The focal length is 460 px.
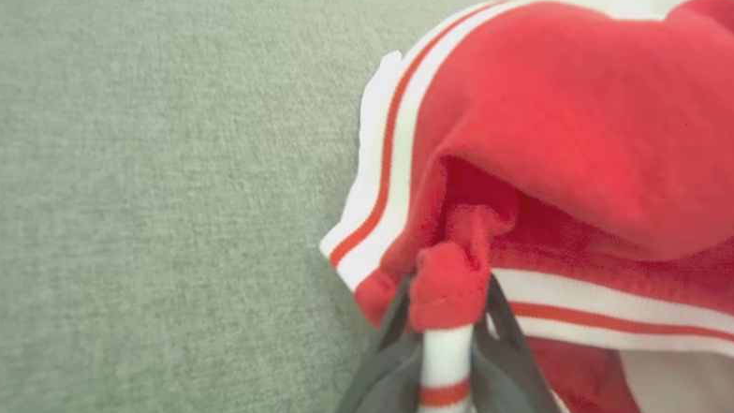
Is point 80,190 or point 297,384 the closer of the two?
point 297,384

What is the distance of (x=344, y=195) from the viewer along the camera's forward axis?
15.2 centimetres

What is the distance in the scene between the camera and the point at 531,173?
8.2cm

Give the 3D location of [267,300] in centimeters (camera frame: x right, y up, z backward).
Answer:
(-2.6, -2.5, -12.1)

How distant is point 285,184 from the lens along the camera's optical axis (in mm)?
149

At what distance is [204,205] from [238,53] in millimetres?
79

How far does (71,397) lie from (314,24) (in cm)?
17.9

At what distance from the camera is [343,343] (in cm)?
11.8

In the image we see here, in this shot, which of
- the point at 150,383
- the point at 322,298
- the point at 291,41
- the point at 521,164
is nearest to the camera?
the point at 521,164

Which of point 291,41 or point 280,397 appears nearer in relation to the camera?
point 280,397

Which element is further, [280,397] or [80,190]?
[80,190]

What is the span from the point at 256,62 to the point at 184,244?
0.090 metres

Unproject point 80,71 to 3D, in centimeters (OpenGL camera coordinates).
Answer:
(-8.9, 4.2, -16.3)

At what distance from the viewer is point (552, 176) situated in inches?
3.19

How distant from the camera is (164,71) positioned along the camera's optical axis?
0.172m

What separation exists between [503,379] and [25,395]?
9.5cm

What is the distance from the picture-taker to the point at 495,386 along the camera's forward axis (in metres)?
0.068

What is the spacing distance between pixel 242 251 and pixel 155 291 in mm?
23

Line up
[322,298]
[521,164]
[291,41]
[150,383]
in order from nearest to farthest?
1. [521,164]
2. [150,383]
3. [322,298]
4. [291,41]

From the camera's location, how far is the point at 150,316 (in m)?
0.112

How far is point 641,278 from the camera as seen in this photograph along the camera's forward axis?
0.090 m

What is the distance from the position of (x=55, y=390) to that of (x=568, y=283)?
0.364 ft

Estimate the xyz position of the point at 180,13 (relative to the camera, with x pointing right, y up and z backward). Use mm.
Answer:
(-72, 75, -201)
